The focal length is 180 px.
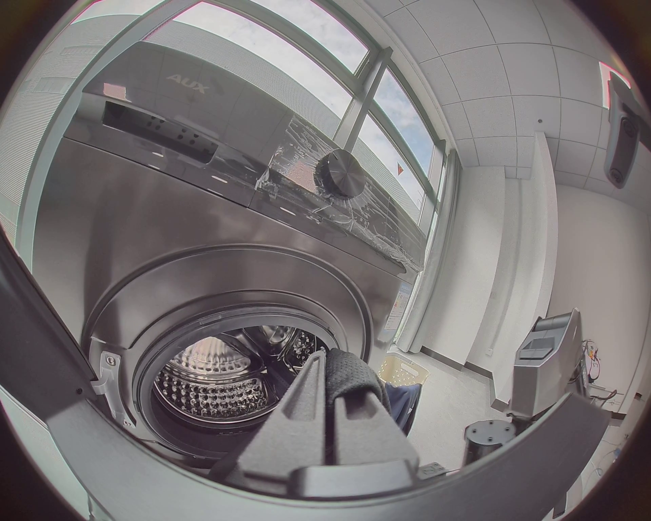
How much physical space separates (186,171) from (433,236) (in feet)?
7.980

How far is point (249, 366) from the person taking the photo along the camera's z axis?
20.18 inches

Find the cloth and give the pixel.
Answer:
(347, 372)

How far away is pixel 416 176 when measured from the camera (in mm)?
1744

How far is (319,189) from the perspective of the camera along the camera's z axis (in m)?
0.190

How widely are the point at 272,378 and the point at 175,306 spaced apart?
48.6 cm

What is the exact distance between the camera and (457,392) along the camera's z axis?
1.152 meters

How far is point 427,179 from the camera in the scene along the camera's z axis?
1.815 meters

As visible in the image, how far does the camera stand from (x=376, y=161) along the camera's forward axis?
131.3 cm

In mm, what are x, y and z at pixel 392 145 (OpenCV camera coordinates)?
(632, -1085, 1409)

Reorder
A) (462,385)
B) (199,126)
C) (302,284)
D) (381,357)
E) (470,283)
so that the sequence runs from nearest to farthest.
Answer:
(199,126), (302,284), (381,357), (462,385), (470,283)

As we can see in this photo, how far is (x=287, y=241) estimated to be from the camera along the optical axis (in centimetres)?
19.1

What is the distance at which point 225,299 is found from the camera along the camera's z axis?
167mm

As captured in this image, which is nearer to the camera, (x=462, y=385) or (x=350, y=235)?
(x=350, y=235)

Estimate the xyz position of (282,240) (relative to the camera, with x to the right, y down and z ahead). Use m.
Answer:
(-0.047, -0.021, 0.187)

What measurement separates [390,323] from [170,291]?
39.0cm

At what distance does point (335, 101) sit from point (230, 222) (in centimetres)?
143.5

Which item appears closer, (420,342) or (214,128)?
(214,128)
